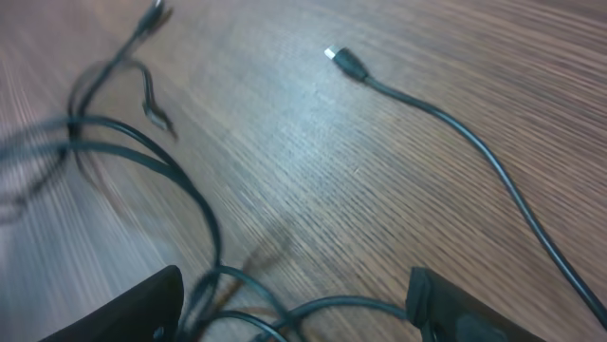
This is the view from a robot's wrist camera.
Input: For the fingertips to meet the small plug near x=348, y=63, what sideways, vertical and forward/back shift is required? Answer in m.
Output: 0.026 to the right, 0.054 up and 0.111 forward
